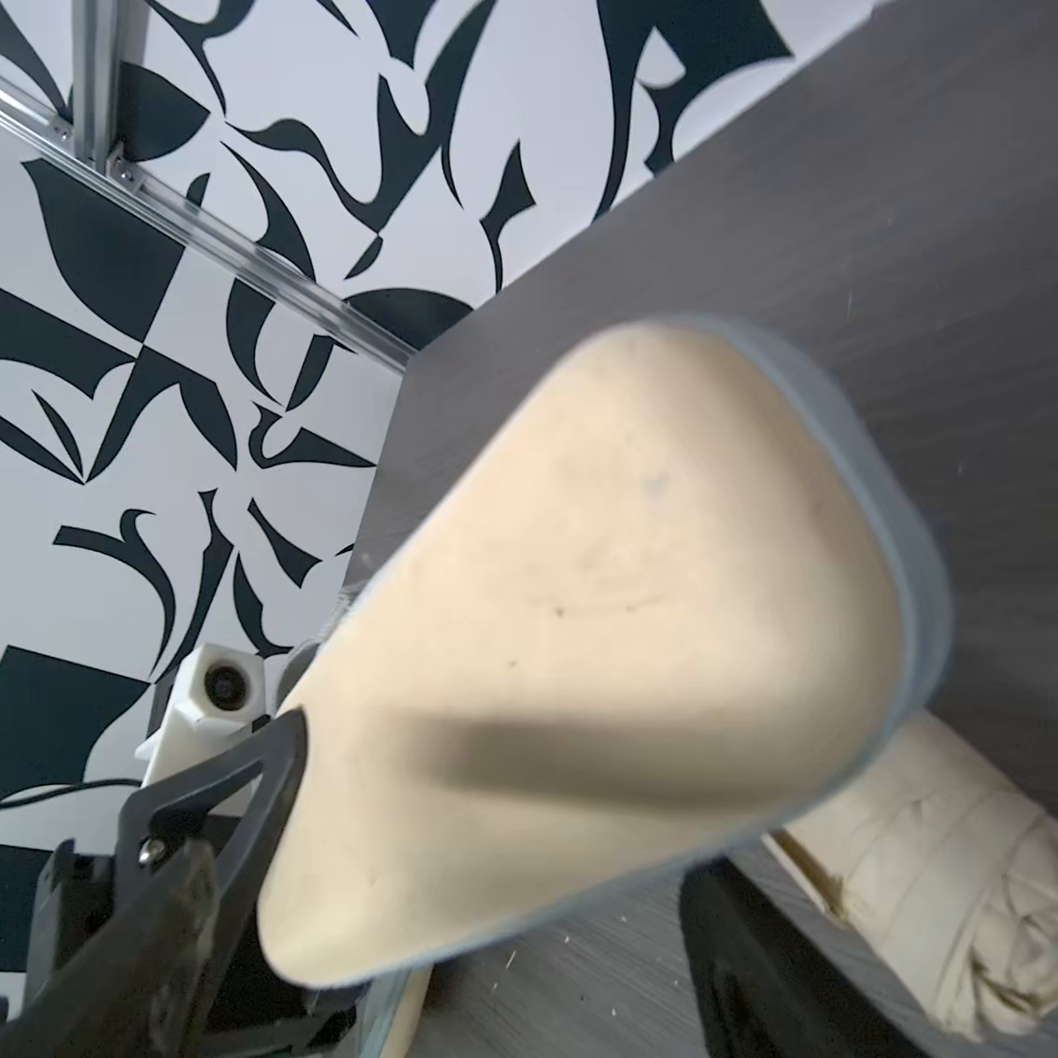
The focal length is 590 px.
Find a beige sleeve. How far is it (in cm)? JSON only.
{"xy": [984, 901], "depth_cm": 14.0}
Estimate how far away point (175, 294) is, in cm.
68.3
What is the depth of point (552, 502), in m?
0.090
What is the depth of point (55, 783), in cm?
57.7
